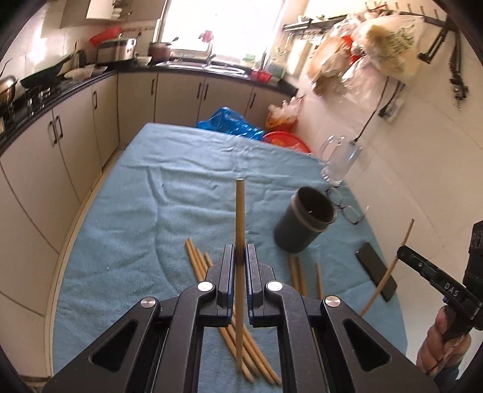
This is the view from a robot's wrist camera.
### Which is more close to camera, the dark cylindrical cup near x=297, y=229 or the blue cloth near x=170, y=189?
The dark cylindrical cup

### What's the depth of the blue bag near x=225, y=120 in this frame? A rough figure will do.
873 millimeters

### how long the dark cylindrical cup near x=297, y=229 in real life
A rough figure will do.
123 millimeters

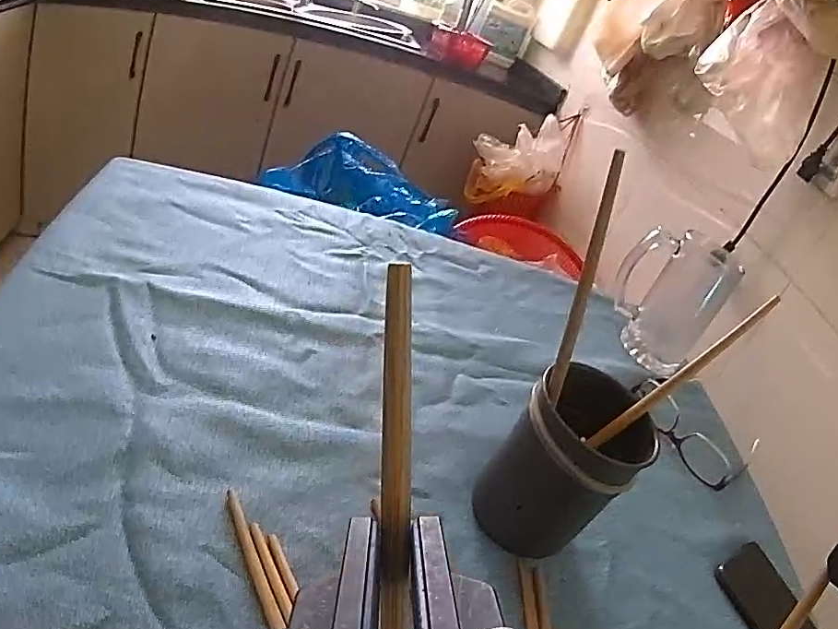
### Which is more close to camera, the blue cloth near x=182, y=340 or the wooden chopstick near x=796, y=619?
The wooden chopstick

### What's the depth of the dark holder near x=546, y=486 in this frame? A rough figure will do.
302 millimeters

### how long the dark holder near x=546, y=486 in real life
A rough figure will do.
126 millimeters

